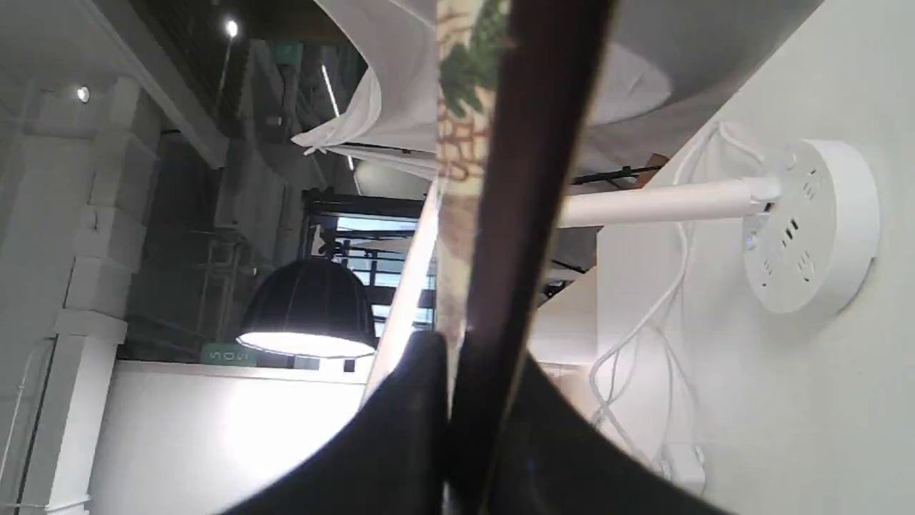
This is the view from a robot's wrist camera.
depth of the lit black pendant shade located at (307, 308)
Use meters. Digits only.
3.557
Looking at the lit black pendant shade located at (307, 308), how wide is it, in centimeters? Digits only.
66.2
